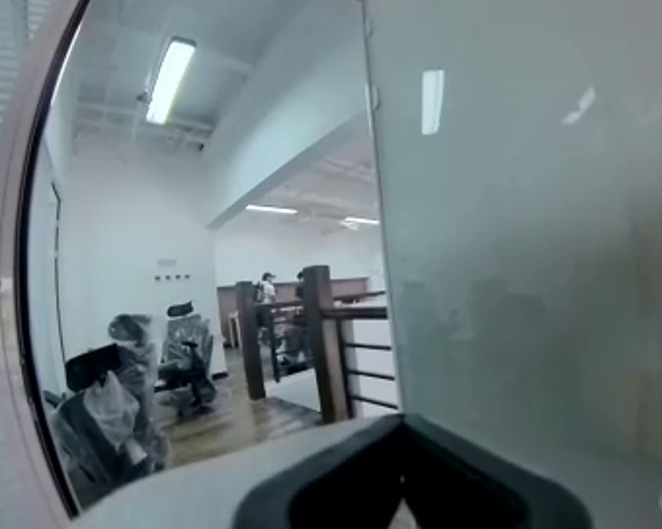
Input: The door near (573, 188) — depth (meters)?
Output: 0.44 m
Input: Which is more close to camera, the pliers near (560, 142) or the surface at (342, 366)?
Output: No pliers visible
